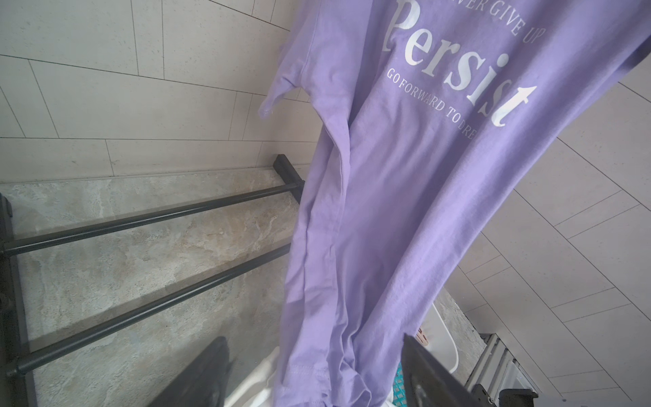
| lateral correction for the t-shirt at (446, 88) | Right. |
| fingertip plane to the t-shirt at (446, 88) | 20.1 centimeters. |
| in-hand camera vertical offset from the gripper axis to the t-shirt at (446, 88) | Up by 9.0 centimeters. |
